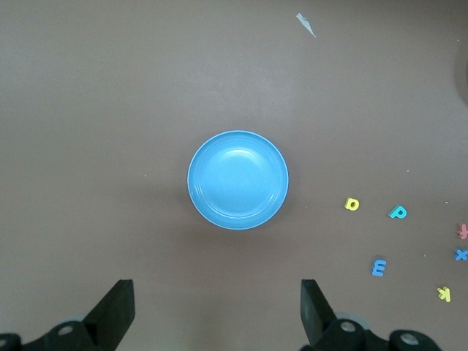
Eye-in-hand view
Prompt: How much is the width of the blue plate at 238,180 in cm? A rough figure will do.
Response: 20 cm

